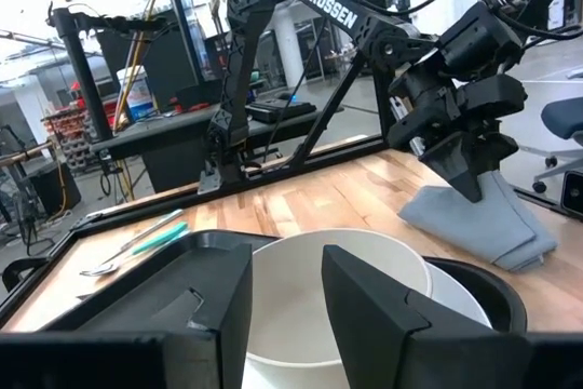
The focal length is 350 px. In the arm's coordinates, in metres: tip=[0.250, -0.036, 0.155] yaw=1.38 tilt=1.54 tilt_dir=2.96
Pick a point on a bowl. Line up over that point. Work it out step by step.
Bowl: at (292, 292)
Spot straight below the gripper: below the image
Gap right in the image ~ -0.018 m
Gap up in the image ~ 0.191 m
Image right, in the arm's axes = (cos(yaw), sin(yaw)) = (cos(1.38), sin(1.38)) = (0.190, 0.982)
Image up, in the arm's axes = (-sin(yaw), cos(yaw)) = (-0.982, 0.190)
Move = gap right * image right + gap up * image up = -0.018 * (0.190, 0.982) + 0.191 * (-0.982, 0.190) = (-0.191, 0.019) m
Goal = tip + move = (0.250, -0.036) + (-0.191, 0.019) = (0.059, -0.017) m
Distance to move = sqrt((-0.191)**2 + 0.019**2) = 0.192 m
Lined up before the move (within 0.02 m)? 0.192 >= 0.02, so no
